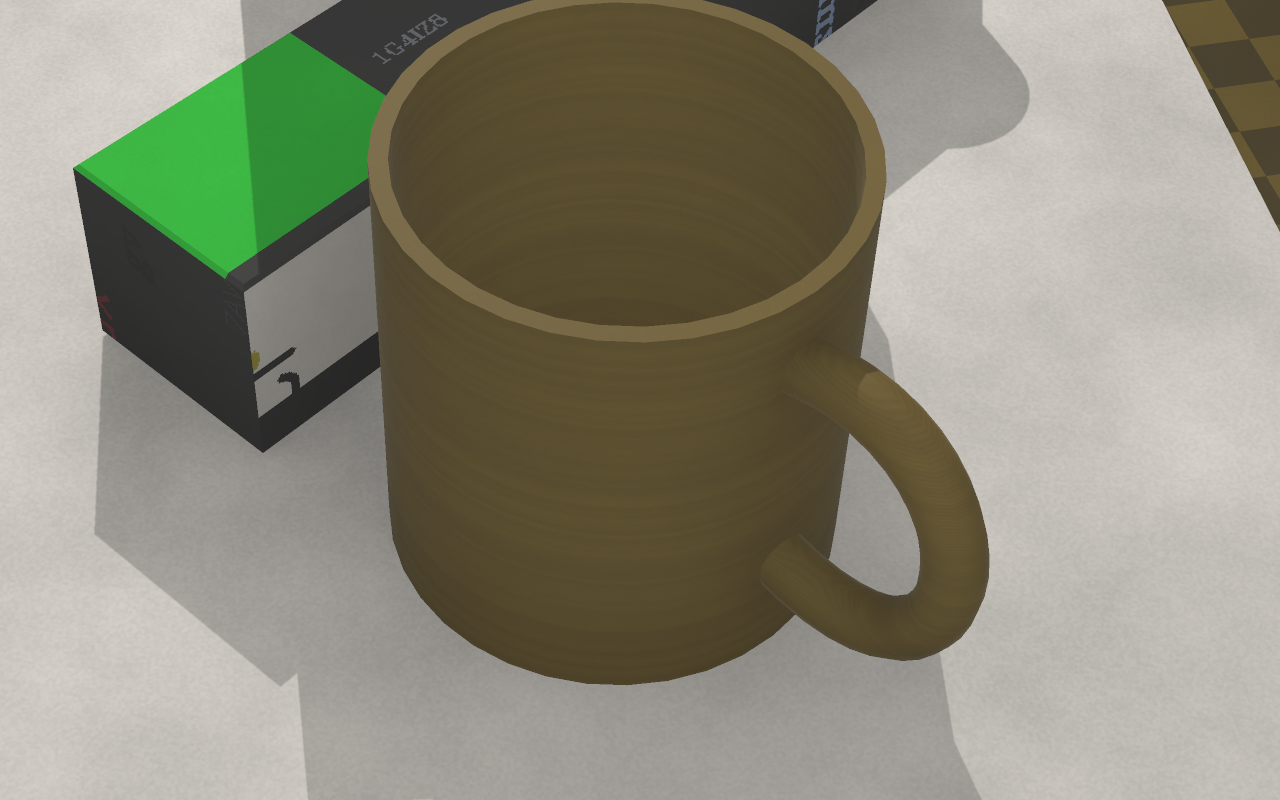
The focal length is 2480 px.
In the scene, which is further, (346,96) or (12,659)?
(346,96)

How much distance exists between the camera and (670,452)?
35.8cm

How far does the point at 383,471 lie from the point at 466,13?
0.085 meters

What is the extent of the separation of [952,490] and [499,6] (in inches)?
5.90

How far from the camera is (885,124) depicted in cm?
49.3

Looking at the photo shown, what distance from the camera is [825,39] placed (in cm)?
51.1

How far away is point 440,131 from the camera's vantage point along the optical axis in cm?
38.9

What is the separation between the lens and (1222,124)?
49.7 centimetres

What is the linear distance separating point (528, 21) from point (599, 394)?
7.1 cm

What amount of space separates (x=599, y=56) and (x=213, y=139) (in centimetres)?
7.2

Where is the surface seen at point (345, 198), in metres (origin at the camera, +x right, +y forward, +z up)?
(-0.049, 0.414, 0.034)

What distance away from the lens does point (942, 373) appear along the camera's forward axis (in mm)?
448

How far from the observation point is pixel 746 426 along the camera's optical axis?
1.181 feet

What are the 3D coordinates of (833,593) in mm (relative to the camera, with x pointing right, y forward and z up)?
(30, 383, -30)

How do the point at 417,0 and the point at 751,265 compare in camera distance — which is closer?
the point at 751,265

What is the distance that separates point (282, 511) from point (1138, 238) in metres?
0.172

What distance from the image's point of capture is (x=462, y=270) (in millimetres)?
416

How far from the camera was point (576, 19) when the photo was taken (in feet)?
1.281

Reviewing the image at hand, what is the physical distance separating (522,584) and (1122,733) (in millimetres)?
99

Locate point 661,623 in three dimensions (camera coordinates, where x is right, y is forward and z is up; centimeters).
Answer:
(0.3, 38.9, -3.5)

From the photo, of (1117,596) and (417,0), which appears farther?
(417,0)
